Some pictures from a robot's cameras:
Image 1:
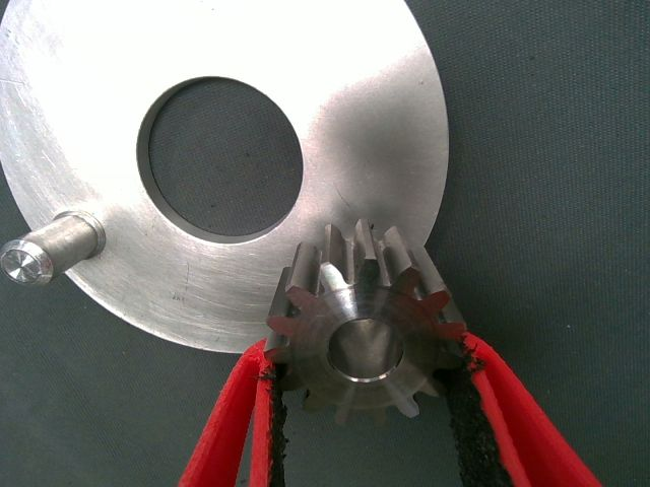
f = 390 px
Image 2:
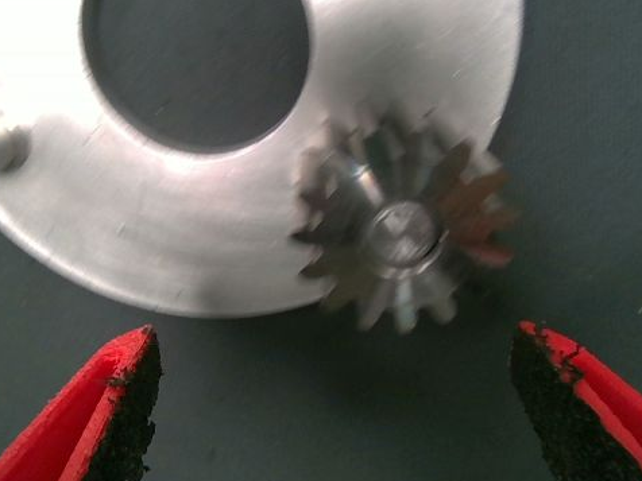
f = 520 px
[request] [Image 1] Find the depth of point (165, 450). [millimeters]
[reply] About 170 mm
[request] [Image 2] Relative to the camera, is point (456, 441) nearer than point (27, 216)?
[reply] No
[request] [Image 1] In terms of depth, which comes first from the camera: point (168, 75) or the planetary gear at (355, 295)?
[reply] The planetary gear at (355, 295)
